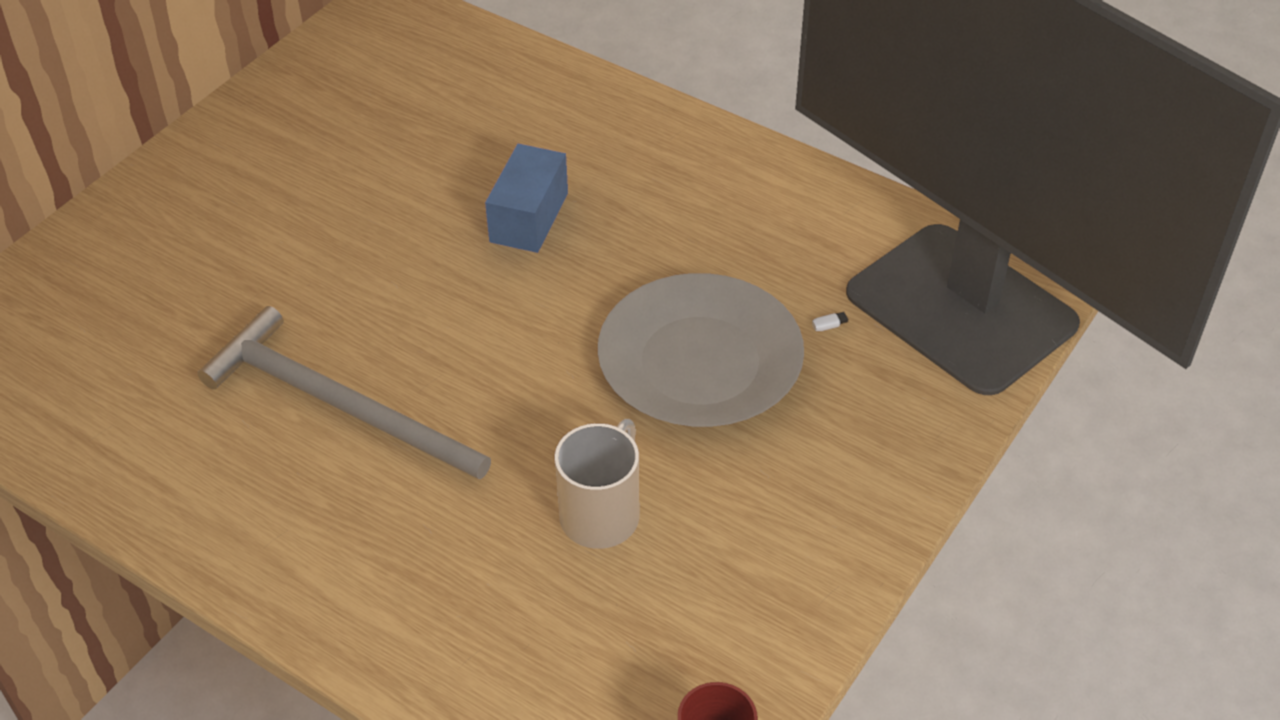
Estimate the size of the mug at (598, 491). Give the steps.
Real size: about 12.0 cm
Endpoints: (594, 424), (603, 547)
Apparent size = sqrt((603 - 594)^2 + (547 - 424)^2) = 123 px
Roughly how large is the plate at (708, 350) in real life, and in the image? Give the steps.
Real size: about 21.9 cm
Endpoints: (598, 350), (803, 350)
Apparent size = 803 - 598 = 205 px
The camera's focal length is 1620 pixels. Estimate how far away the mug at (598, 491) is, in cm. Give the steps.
Distance = focal length * real size / apparent size = 1620 * 12.0 / 123 = 158.0 cm
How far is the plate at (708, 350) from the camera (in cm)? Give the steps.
Distance = focal length * real size / apparent size = 1620 * 21.9 / 205 = 173.1 cm
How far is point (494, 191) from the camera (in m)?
1.841
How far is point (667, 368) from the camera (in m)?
1.739
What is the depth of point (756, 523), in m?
1.608
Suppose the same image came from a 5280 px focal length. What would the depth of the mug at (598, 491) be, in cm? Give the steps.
Distance = focal length * real size / apparent size = 5280 * 12.0 / 123 = 515.1 cm
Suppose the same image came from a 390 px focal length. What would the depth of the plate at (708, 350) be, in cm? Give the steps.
Distance = focal length * real size / apparent size = 390 * 21.9 / 205 = 41.7 cm
